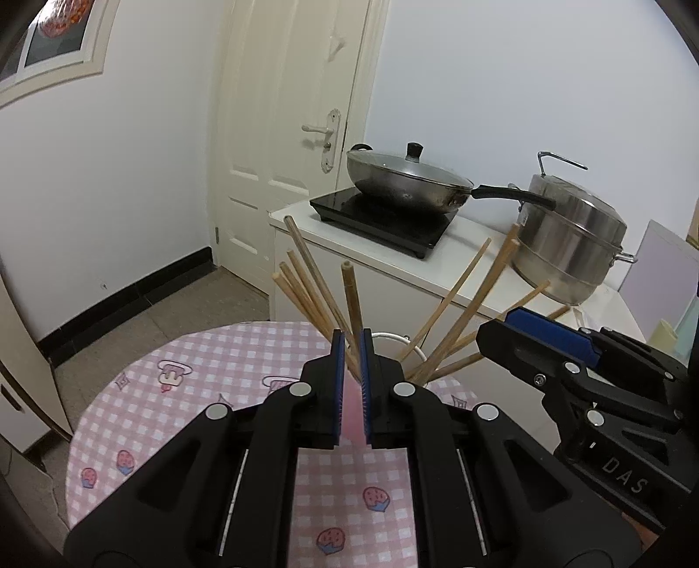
Tell me how far into the scene the surface at [164, 220] sits, measured from the camera. Tell me briefly.
I'd estimate 123.0 cm.

Tell me how far into the scene the surface at [170, 275] sits, measured from the camera. Tell me briefly.
I'd estimate 138.0 cm.

Tell me how far into the scene the surface at [243, 285] sits, measured from the camera. Tell me briefly.
I'd estimate 153.1 cm.

Tell me how far into the scene the surface at [168, 185] sits, measured from the camera. Tell me briefly.
I'd estimate 116.4 cm.

Tell me how far into the scene the surface at [313, 212] sits, measured from the camera. Tell me briefly.
I'd estimate 61.3 cm.

